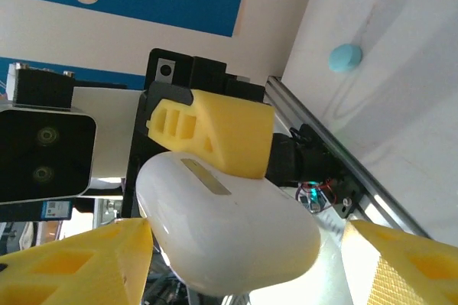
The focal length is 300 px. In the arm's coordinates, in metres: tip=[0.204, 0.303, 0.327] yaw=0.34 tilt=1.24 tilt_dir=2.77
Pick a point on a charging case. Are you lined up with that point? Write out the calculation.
Charging case: pixel (229, 231)
Where the gripper would land, going straight down: right of the image
Error right in the image ≈ 0.023 m, after correcting for the viewing angle (in raw pixels, the point is left of the landing spot)
Error up in the image ≈ 0.004 m
Image right, in the arm's axes = (cos(yaw), sin(yaw)) = (cos(0.34), sin(0.34)) = (0.943, 0.333)
Image up, in the arm's axes = (-sin(yaw), cos(yaw)) = (-0.333, 0.943)
Move = error right × image right + error up × image up = 0.023 × (0.943, 0.333) + 0.004 × (-0.333, 0.943) = (0.020, 0.011) m
Target = tip + move = (0.204, 0.303) + (0.020, 0.011) = (0.224, 0.314) m
Length of the move = √(0.020² + 0.011²) = 0.023 m
Lined up (within 0.02 m)? 0.023 ≥ 0.02, so no
